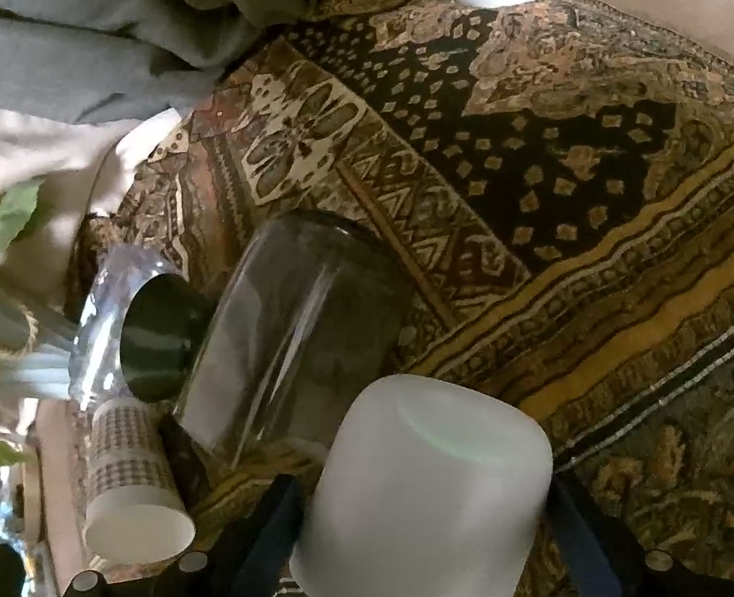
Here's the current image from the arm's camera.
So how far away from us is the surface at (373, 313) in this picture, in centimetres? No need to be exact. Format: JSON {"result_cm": 16}
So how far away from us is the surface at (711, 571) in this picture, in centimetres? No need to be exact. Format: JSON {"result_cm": 7}
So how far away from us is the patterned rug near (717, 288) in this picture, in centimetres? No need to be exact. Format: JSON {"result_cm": 11}
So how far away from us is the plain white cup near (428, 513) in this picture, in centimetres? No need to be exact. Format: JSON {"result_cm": 8}
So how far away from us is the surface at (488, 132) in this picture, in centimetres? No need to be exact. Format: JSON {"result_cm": 19}
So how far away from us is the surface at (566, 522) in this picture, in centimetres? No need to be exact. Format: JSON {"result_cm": 8}
